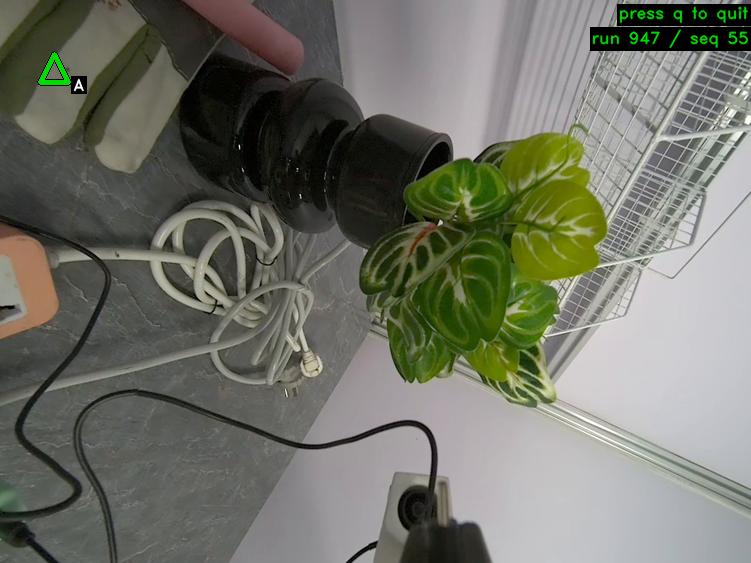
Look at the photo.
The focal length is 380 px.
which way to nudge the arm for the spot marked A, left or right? left
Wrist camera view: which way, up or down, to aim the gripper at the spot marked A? up
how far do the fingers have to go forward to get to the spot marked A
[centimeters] 15.9
